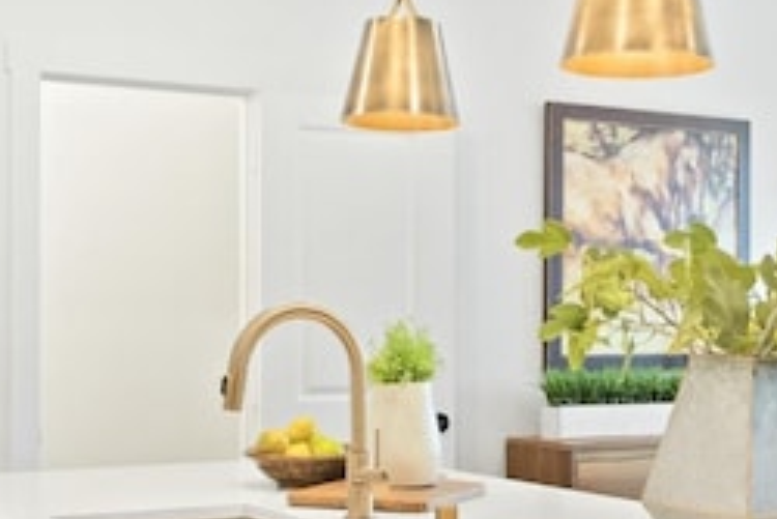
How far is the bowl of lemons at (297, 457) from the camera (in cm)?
279.3
